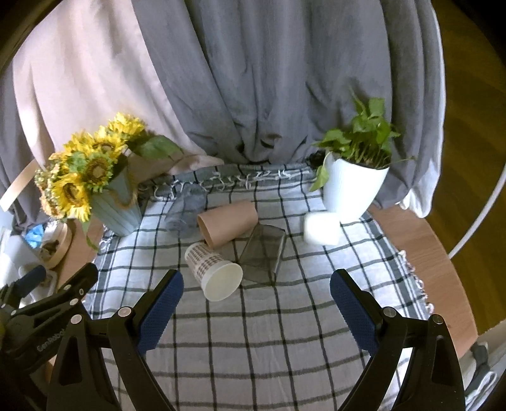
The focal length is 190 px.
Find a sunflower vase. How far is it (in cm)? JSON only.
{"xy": [104, 193], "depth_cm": 30.4}
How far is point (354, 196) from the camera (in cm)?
35.9
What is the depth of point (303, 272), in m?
0.341
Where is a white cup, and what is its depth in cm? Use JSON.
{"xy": [321, 232], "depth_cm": 34.7}
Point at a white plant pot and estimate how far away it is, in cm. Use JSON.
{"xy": [354, 187], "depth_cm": 34.0}
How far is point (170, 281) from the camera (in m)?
0.096
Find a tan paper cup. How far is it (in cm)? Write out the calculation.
Position in the image: (228, 223)
Endpoints: (202, 233), (257, 214)
Size in pixels = √((257 - 202)² + (233 - 214)²) = 58 px
Physical size ≈ 12.0 cm
Depth = focal length · physical size / size in pixels = 190 · 12.0 / 58 = 39.3 cm
